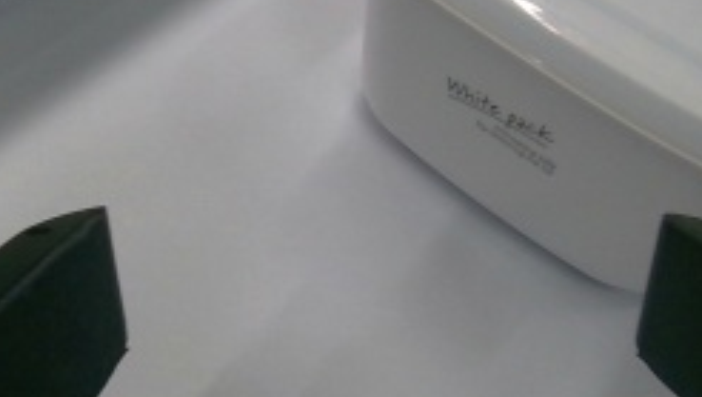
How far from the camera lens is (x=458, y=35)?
13.1 centimetres

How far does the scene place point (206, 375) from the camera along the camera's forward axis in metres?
0.134

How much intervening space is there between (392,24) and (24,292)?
0.326 feet

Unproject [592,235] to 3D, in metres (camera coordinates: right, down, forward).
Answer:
(0.055, 0.009, 0.142)

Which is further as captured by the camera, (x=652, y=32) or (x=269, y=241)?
(x=269, y=241)

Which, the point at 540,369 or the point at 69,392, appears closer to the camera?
the point at 69,392

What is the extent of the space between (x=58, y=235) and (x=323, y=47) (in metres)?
0.121

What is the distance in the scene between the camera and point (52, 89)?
174 millimetres

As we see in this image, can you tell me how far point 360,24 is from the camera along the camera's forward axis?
19.6 centimetres

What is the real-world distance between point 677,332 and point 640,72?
4.3 centimetres

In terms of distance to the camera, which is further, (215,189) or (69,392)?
(215,189)

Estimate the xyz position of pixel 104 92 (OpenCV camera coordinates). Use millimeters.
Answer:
(-69, -29, 175)

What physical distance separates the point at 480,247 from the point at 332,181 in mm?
42

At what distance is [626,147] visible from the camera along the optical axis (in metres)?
0.120

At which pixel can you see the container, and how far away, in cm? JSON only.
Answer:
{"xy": [649, 87], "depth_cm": 10.5}

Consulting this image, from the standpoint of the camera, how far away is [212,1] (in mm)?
197

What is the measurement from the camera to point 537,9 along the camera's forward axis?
0.112 metres

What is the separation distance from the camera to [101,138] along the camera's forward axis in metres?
0.166
